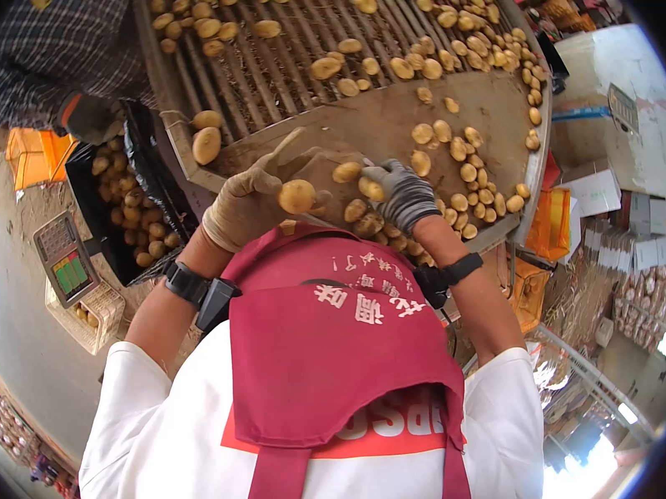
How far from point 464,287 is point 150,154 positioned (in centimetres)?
63.0

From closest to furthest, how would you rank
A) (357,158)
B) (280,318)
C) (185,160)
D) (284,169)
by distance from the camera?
1. (280,318)
2. (284,169)
3. (185,160)
4. (357,158)

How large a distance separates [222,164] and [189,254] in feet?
0.621

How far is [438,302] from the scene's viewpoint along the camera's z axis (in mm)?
357

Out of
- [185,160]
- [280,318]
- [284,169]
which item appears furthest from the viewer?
[185,160]

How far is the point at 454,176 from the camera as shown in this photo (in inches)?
19.91

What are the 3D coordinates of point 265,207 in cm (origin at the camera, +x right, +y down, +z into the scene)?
(-8.2, -5.2, 29.9)

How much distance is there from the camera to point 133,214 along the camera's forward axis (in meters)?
0.516

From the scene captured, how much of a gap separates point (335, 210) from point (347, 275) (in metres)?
0.203

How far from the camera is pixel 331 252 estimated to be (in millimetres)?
300

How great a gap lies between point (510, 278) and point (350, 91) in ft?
2.196

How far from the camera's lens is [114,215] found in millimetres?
517

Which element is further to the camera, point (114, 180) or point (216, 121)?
point (114, 180)

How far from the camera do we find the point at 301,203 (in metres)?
0.281

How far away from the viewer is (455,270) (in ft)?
1.065

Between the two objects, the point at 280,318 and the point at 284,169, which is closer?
the point at 280,318

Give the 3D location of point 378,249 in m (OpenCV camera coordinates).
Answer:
(0.059, 0.000, 0.327)

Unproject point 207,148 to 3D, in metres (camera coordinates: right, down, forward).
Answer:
(-0.186, -0.152, 0.328)

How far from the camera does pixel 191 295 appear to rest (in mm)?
271

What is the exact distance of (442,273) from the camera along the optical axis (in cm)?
33.8

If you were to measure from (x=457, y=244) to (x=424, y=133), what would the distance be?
22.6 centimetres

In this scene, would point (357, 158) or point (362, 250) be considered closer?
point (362, 250)

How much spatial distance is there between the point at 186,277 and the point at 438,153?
0.506 meters
